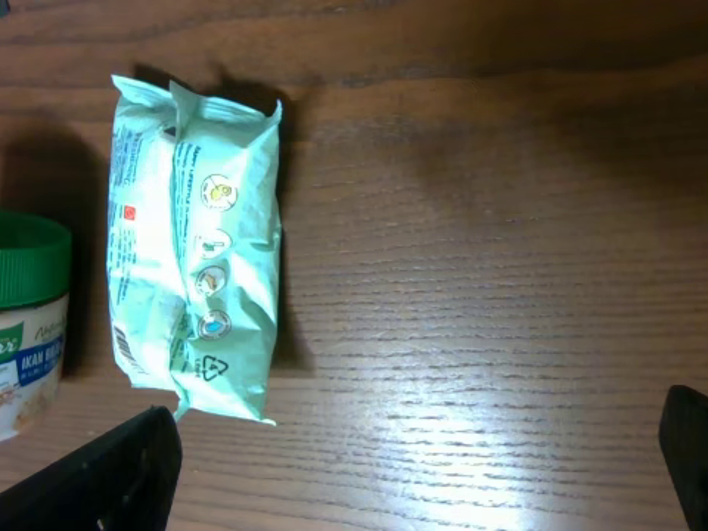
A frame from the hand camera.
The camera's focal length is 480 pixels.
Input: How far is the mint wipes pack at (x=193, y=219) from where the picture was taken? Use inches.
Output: 6.6 inches.
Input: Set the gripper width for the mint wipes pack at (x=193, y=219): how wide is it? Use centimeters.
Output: 6.5 centimeters.
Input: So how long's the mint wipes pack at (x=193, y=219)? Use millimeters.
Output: 120 millimeters.
